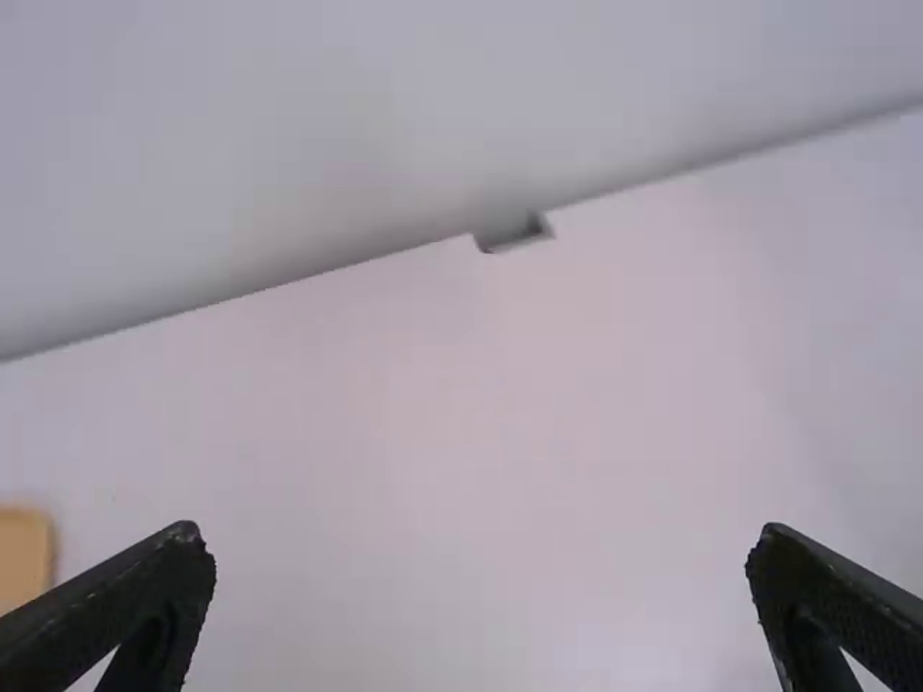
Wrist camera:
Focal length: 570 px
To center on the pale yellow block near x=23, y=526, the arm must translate left.
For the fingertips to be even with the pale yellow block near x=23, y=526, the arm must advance 7.6 inches.
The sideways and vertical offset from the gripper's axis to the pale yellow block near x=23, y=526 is 11.1 inches to the left and 7.0 inches down.
